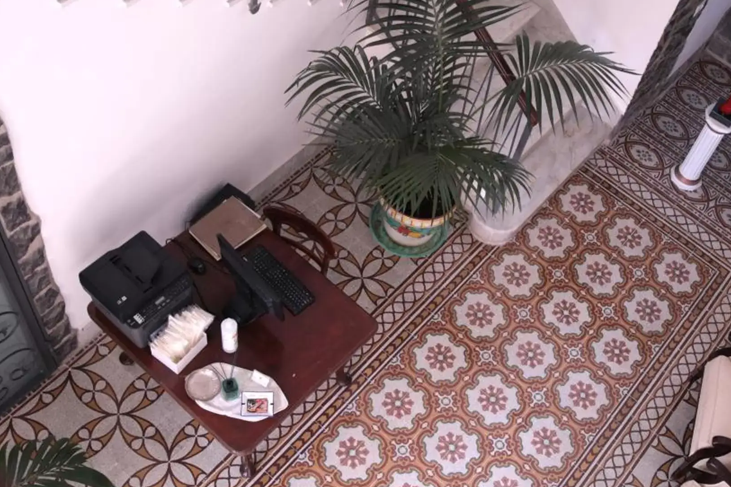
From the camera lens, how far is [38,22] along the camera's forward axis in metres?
2.68

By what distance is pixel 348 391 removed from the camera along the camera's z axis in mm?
4157

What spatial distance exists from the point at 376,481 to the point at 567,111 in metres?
2.61

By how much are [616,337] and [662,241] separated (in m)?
0.76

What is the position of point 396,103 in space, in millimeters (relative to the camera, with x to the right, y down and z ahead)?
(146, -641, 3826)

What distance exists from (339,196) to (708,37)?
3.03 meters

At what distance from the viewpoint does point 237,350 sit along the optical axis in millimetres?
3636

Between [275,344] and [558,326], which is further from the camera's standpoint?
[558,326]

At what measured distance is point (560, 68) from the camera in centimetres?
367

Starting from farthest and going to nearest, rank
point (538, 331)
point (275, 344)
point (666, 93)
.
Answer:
point (666, 93), point (538, 331), point (275, 344)

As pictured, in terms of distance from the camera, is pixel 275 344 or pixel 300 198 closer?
pixel 275 344

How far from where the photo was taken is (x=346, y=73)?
3.75m

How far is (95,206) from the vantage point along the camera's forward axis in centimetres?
360

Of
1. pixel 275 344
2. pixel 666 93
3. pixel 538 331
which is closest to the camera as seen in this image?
pixel 275 344

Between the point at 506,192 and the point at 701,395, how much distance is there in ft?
5.13

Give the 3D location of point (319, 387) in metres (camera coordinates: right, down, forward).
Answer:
(-0.22, 0.70, 4.14)

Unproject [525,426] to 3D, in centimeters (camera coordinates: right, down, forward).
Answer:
(80, 91, 414)

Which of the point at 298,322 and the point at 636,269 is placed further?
the point at 636,269

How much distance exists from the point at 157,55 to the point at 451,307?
80.3 inches

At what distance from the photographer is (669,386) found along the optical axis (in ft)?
14.1

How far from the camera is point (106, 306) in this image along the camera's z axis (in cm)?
337

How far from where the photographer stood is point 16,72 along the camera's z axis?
274cm

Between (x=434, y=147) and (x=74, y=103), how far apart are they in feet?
4.85
